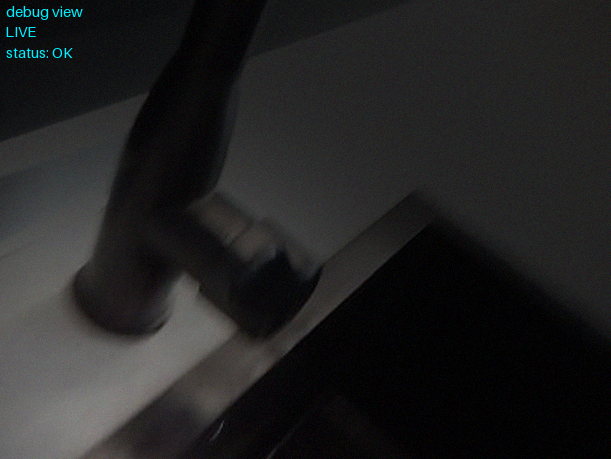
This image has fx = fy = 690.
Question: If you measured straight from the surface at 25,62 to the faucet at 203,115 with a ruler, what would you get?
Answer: 9.6 centimetres.

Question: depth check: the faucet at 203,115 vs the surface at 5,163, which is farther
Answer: The surface at 5,163.

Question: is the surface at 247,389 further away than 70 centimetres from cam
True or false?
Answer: False.

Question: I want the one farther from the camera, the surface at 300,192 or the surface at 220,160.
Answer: The surface at 300,192.

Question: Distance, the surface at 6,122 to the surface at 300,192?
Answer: 19.1 centimetres.

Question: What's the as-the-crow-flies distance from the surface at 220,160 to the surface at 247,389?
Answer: 11.6 centimetres.

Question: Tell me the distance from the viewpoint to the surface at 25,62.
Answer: 28.5 centimetres.

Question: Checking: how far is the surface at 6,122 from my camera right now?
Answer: 29.8 centimetres.

